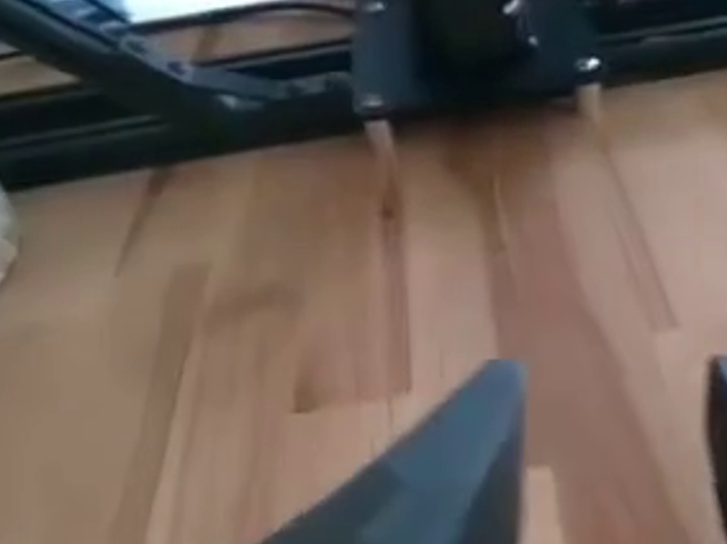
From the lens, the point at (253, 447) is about 30.4 centimetres away.
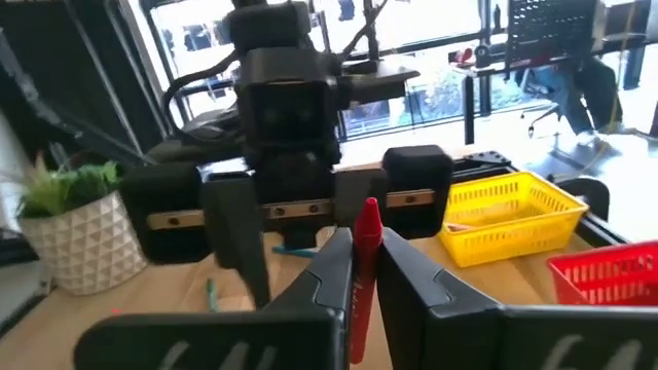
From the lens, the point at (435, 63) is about 315.9 centimetres away.
